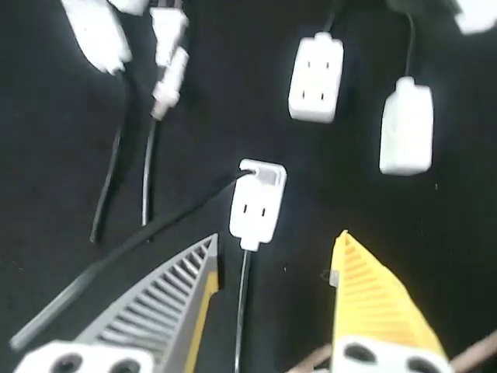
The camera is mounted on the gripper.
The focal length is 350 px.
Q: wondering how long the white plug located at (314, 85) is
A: About 5.2 centimeters.
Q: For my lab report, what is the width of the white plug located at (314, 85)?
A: About 2.8 centimeters.
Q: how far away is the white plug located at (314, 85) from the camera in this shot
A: About 21.1 centimeters.
